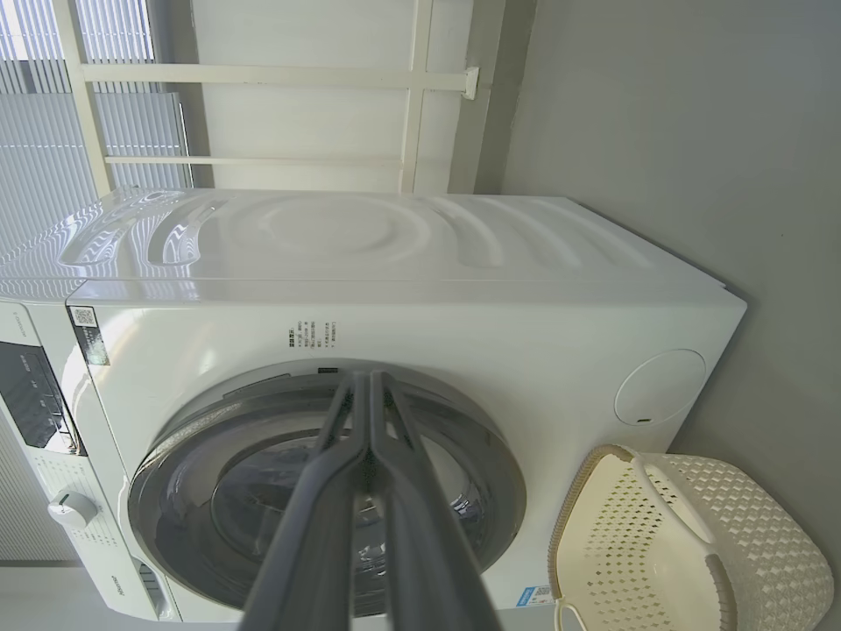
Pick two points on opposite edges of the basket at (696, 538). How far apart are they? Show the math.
True span ≈ 25.8 cm
Edge pixels: (552, 538), (809, 538)
Span in the image = 809 − 552 = 257 px
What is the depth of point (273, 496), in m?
0.51
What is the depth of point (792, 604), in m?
0.31
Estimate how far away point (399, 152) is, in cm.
108.4
